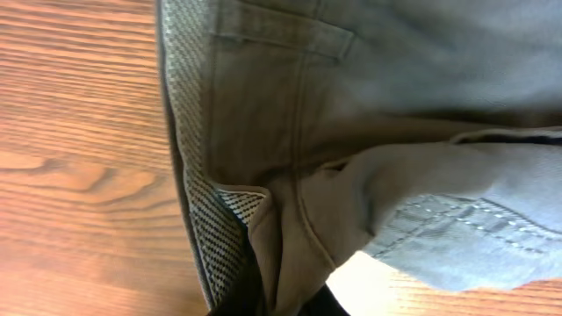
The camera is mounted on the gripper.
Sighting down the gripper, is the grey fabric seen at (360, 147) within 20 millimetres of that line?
No
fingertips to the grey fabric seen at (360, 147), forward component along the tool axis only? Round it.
Around 2 inches
